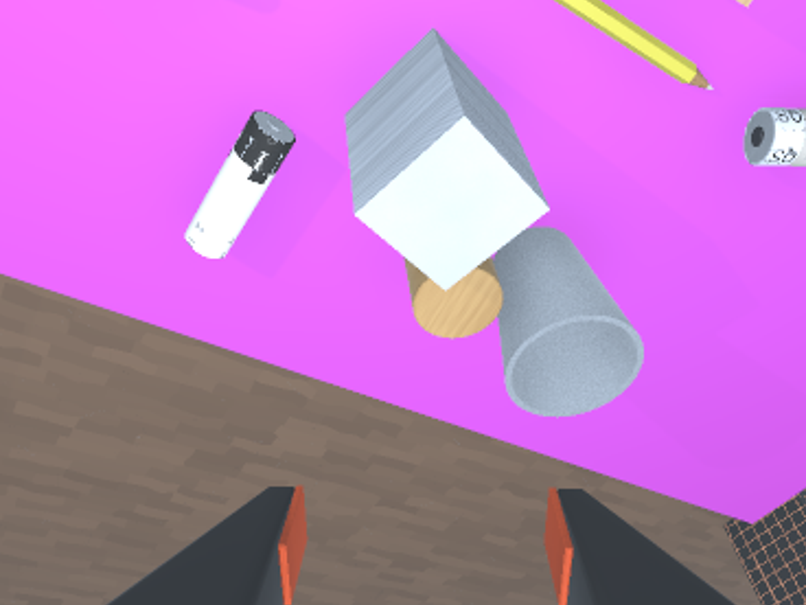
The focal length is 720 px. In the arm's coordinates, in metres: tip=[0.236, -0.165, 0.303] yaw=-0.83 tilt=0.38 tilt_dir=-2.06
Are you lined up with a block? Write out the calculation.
Block: pixel (439, 165)
Spot straight below the gripper: (354, 25)
Error right in the image ≈ 0.024 m
Error up in the image ≈ -0.019 m
Image right, in the arm's axes = (cos(yaw), sin(yaw)) = (cos(-0.83), sin(-0.83)) = (0.675, -0.738)
Image up, in the arm's axes = (-sin(yaw), cos(yaw)) = (0.738, 0.675)
Move = error right * image right + error up * image up = 0.024 * (0.675, -0.738) + (-0.019) * (0.738, 0.675) = (0.002, -0.031) m
New position = tip + move = (0.236, -0.165) + (0.002, -0.031) = (0.238, -0.196) m
Length of the move = sqrt(0.002^2 + (-0.031)^2) = 0.031 m
Lined up (within 0.02 m)? 0.031 >= 0.02, so no
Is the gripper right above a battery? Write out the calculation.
Battery: pixel (239, 185)
Spot straight below the gripper: (354, 25)
Error right in the image ≈ -0.055 m
Error up in the image ≈ -0.058 m
Image right, in the arm's axes = (cos(yaw), sin(yaw)) = (cos(-0.83), sin(-0.83)) = (0.675, -0.738)
Image up, in the arm's axes = (-sin(yaw), cos(yaw)) = (0.738, 0.675)
Move = error right * image right + error up * image up = -0.055 * (0.675, -0.738) + (-0.058) * (0.738, 0.675) = (-0.080, 0.001) m
New position = tip + move = (0.236, -0.165) + (-0.080, 0.001) = (0.156, -0.164) m
Length of the move = sqrt((-0.080)^2 + 0.001^2) = 0.080 m
Lined up (within 0.02 m)? 0.080 >= 0.02, so no
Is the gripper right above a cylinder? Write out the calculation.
Cylinder: pixel (458, 303)
Spot straight below the gripper: (354, 25)
Error right in the image ≈ 0.037 m
Error up in the image ≈ -0.097 m
Image right, in the arm's axes = (cos(yaw), sin(yaw)) = (cos(-0.83), sin(-0.83)) = (0.675, -0.738)
Image up, in the arm's axes = (-sin(yaw), cos(yaw)) = (0.738, 0.675)
Move = error right * image right + error up * image up = 0.037 * (0.675, -0.738) + (-0.097) * (0.738, 0.675) = (-0.047, -0.093) m
New position = tip + move = (0.236, -0.165) + (-0.047, -0.093) = (0.189, -0.258) m
Length of the move = sqrt((-0.047)^2 + (-0.093)^2) = 0.104 m
Lined up (within 0.02 m)? 0.104 >= 0.02, so no
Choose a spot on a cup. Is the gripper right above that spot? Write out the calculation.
Cup: pixel (566, 354)
Spot straight below the gripper: (354, 25)
Error right in the image ≈ 0.099 m
Error up in the image ≈ -0.148 m
Image right, in the arm's axes = (cos(yaw), sin(yaw)) = (cos(-0.83), sin(-0.83)) = (0.675, -0.738)
Image up, in the arm's axes = (-sin(yaw), cos(yaw)) = (0.738, 0.675)
Move = error right * image right + error up * image up = 0.099 * (0.675, -0.738) + (-0.148) * (0.738, 0.675) = (-0.042, -0.173) m
New position = tip + move = (0.236, -0.165) + (-0.042, -0.173) = (0.194, -0.338) m
Length of the move = sqrt((-0.042)^2 + (-0.173)^2) = 0.178 m
Lined up (within 0.02 m)? 0.178 >= 0.02, so no
